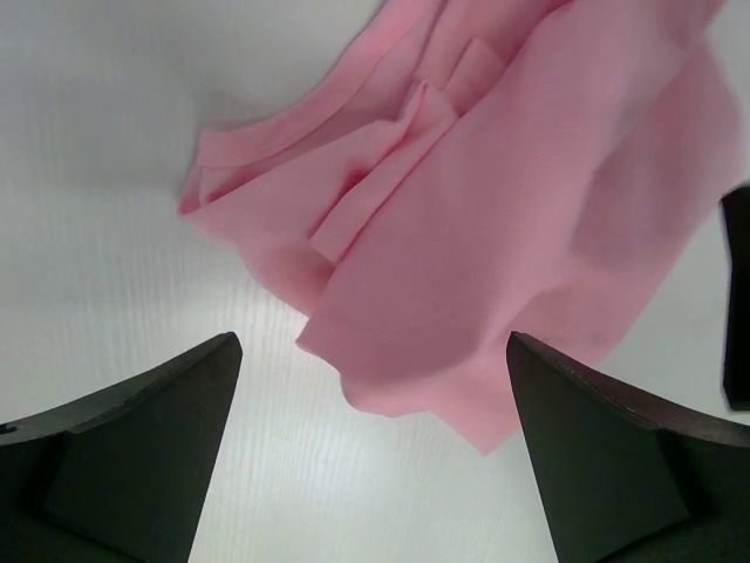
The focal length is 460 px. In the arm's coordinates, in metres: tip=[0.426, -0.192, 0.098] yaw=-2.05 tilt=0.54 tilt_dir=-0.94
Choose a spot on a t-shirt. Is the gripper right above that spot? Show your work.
T-shirt: pixel (469, 199)
Where the gripper would land: (340, 278)
Gap right in the image ≈ 0.050 m
Gap up in the image ≈ 0.035 m
Image right, in the arm's axes = (cos(yaw), sin(yaw)) = (cos(-2.05), sin(-2.05)) = (-0.461, -0.887)
Image up, in the arm's axes = (-sin(yaw), cos(yaw)) = (0.887, -0.461)
Move = gap right · image right + gap up · image up = 0.050 · (-0.461, -0.887) + 0.035 · (0.887, -0.461) = (0.008, -0.060) m
New position = tip + move = (0.426, -0.192) + (0.008, -0.060) = (0.434, -0.252) m
Distance to move = √(0.008² + (-0.060)²) = 0.061 m
Lined up (within 0.02 m)? 0.061 ≥ 0.02, so no
